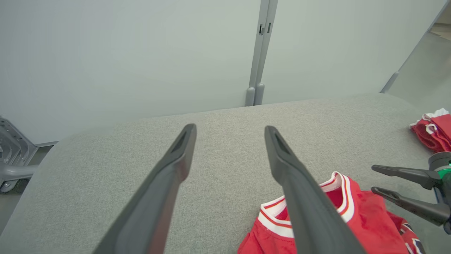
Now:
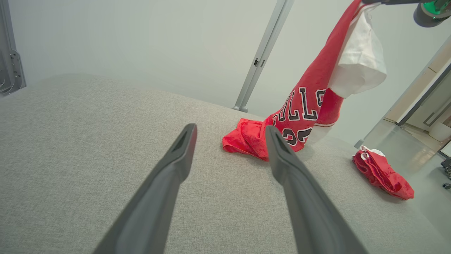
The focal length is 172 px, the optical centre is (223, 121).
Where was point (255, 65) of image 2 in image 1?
[261, 33]
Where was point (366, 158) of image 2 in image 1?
[433, 132]
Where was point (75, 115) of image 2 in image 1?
[95, 221]
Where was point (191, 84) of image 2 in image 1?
[194, 82]
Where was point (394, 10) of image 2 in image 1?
out of view
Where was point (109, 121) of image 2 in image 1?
hidden
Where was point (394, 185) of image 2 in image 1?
out of view
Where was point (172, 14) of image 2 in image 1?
[139, 9]
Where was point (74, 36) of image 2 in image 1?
[46, 80]
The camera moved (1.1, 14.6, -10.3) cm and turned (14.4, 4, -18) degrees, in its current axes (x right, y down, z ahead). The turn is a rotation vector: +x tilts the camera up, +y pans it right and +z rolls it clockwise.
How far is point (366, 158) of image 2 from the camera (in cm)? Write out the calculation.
Match in image 1: (433, 132)
Lens distortion: too large to triangulate
Depth ≈ 44.7 cm
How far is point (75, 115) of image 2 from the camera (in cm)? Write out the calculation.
Match in image 1: (95, 221)
Lens distortion: too large to triangulate
Depth ≈ 30.0 cm
